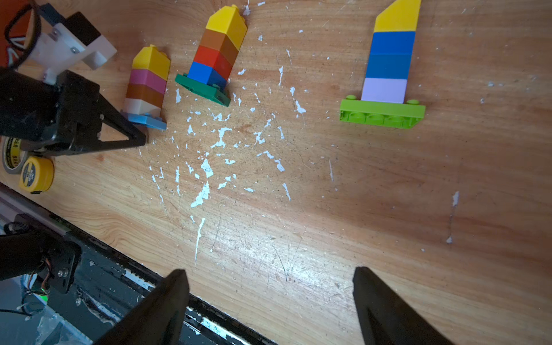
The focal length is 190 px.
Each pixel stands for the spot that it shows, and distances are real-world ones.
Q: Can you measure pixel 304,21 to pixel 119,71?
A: approx. 30.6 cm
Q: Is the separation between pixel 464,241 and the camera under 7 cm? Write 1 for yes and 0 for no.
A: 0
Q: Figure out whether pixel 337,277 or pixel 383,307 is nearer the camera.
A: pixel 383,307
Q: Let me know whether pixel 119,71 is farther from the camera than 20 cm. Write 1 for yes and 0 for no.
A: 1
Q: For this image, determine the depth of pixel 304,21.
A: approx. 22.5 cm
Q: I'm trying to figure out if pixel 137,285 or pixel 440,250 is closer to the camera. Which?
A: pixel 440,250
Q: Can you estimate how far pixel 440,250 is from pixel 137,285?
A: approx. 36.6 cm
